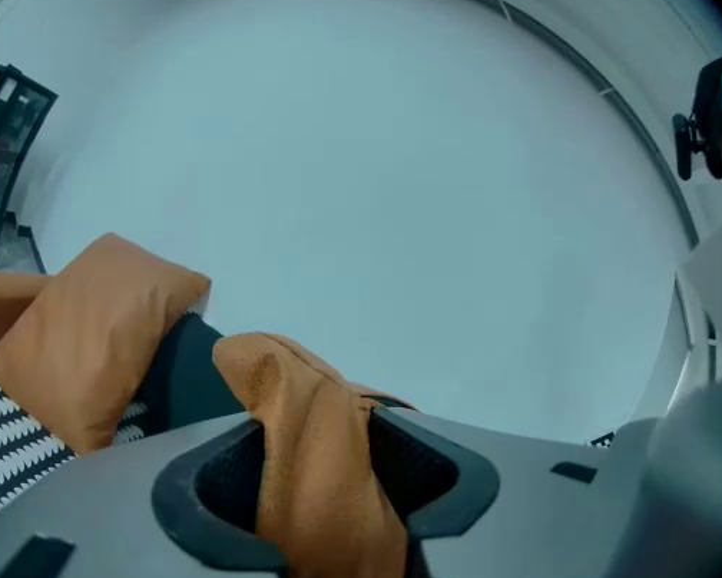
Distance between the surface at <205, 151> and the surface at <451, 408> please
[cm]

109.5 cm.

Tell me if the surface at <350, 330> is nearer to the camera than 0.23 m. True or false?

False.

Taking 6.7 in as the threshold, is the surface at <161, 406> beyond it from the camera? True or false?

True.

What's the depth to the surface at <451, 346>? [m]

0.557 m.

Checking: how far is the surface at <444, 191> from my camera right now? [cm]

57.2 cm.

